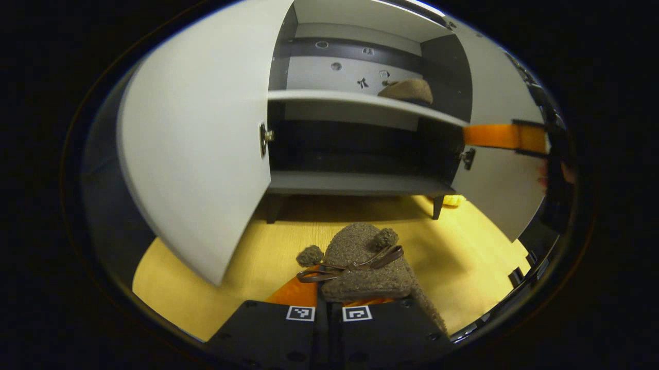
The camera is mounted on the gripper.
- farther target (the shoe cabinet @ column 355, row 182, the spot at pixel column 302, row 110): the spot at pixel column 302, row 110
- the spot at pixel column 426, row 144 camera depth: 0.482 m
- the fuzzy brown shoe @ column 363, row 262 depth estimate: 0.112 m
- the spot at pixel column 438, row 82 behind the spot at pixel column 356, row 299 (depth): 0.268 m
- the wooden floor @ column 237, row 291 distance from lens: 0.200 m
